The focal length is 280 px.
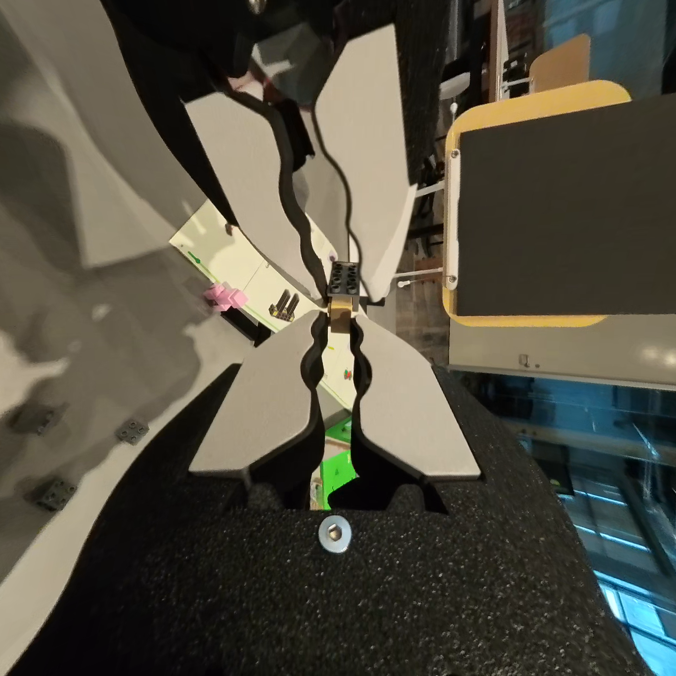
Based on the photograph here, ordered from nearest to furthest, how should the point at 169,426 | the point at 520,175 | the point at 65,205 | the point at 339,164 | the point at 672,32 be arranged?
the point at 169,426 < the point at 339,164 < the point at 65,205 < the point at 520,175 < the point at 672,32

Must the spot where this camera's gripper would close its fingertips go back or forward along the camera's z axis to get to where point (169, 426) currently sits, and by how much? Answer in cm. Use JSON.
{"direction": "back", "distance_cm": 7.0}

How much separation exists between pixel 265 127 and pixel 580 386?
432.0 cm

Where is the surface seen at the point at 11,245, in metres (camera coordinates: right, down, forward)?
(-0.208, -0.059, 0.181)

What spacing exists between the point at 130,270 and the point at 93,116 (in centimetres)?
11.3

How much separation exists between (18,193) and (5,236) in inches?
1.18

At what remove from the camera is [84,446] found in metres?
0.21

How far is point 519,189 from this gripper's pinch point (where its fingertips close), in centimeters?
44.6

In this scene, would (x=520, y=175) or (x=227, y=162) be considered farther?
(x=520, y=175)

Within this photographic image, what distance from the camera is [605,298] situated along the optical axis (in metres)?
0.41

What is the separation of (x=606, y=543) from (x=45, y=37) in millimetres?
6009

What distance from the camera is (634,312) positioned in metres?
0.40

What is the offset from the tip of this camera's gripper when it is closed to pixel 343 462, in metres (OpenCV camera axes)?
(0.008, 0.180, 0.245)

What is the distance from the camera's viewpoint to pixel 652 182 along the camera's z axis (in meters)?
0.38

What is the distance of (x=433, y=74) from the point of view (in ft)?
0.26

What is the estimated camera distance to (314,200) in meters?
0.42

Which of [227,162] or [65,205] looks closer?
[227,162]

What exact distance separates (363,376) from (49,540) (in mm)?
267

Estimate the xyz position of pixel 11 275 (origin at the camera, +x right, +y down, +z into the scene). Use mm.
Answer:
(-208, -40, 181)

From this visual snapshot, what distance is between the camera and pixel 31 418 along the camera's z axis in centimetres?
18.8

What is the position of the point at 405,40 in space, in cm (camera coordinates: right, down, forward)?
(1.8, -8.0, 7.7)

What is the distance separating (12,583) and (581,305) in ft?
2.13

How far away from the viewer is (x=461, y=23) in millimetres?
3587

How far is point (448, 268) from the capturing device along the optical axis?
0.45 metres

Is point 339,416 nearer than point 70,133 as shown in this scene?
No

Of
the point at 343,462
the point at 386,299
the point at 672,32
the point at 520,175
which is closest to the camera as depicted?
the point at 343,462

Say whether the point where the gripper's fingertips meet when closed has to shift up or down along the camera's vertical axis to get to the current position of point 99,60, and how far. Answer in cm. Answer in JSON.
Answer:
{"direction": "up", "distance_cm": 19.9}
